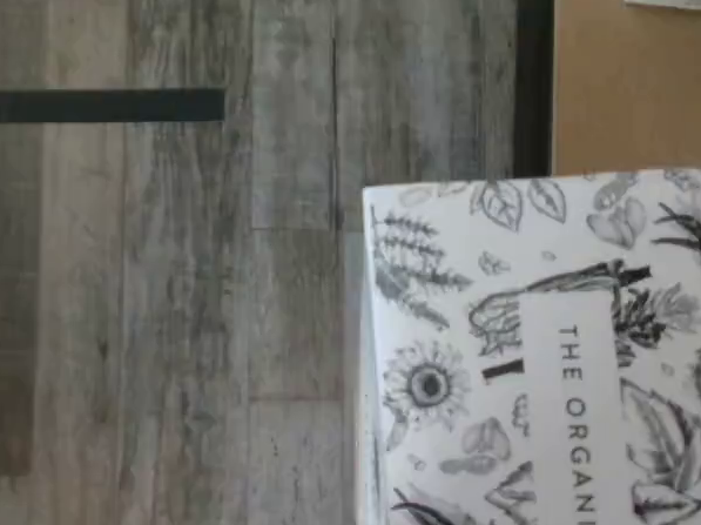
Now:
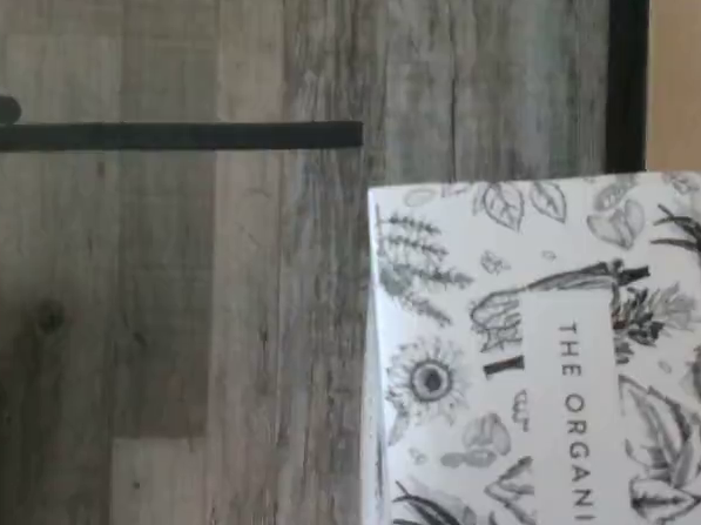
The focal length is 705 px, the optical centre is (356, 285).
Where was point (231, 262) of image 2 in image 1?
[63, 260]
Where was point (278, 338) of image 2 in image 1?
[121, 353]
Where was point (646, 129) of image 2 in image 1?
[552, 95]
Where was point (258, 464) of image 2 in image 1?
[96, 507]
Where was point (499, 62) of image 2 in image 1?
[389, 20]
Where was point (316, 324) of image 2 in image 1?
[168, 335]
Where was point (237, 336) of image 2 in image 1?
[70, 351]
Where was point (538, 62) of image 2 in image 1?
[435, 21]
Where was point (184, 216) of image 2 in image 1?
[4, 203]
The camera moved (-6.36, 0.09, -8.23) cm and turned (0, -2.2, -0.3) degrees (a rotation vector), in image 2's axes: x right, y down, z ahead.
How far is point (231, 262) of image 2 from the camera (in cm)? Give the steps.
Same point in image 1: (63, 260)
Lens distortion: small
Corrected for the turn = (63, 260) rotated by (0, 2.2, 0.3) degrees = (94, 259)
Disparity in x = 94 - 231 = -137 px
Pixels from centre = 94 - 356 = -262 px
Depth = (focal length * move right - pixels from centre * move ahead) / disparity = (705 * (-6.36) - (-262) * (-8.23)) / (-137) = (-4483.8 - 2156.26) / (-137) = -6640.06 / (-137) = 48.5 cm
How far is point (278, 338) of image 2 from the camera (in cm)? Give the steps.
Same point in image 1: (121, 353)
Lens distortion: small
Corrected for the turn = (121, 353) rotated by (0, 2.2, 0.3) degrees = (150, 351)
Disparity in x = 150 - 278 = -128 px
Pixels from centre = 150 - 356 = -206 px
Depth = (focal length * move right - pixels from centre * move ahead) / disparity = (705 * (-6.36) - (-206) * (-8.23)) / (-128) = (-4483.8 - 1695.38) / (-128) = -6179.18 / (-128) = 48.3 cm
